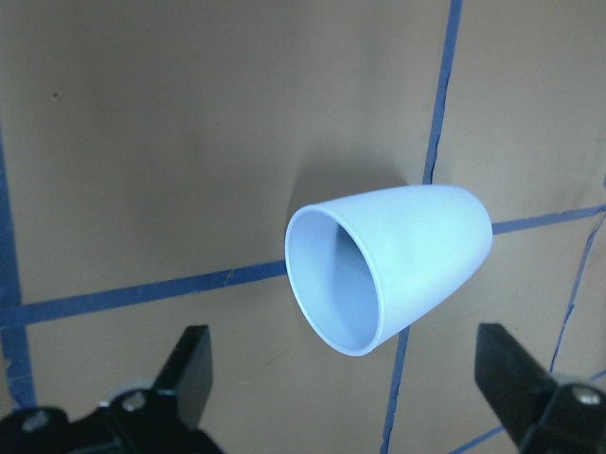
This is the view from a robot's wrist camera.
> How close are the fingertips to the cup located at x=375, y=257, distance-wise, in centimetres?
5.2 centimetres
